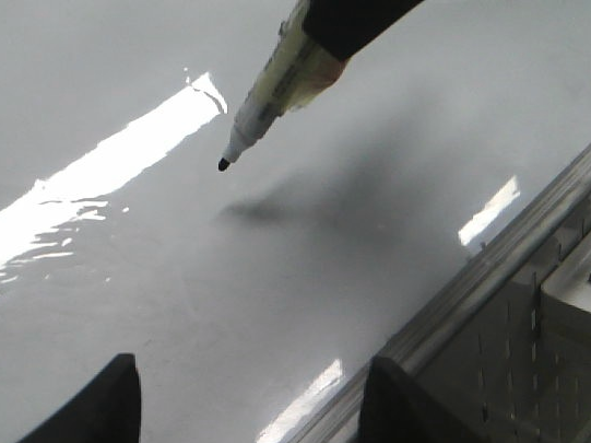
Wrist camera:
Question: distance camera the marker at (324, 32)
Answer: 19.2 cm

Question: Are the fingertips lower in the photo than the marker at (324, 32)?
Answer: Yes

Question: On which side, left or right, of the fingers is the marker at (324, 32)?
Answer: Right

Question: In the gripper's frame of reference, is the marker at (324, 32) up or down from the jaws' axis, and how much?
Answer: Up: 7.4 cm

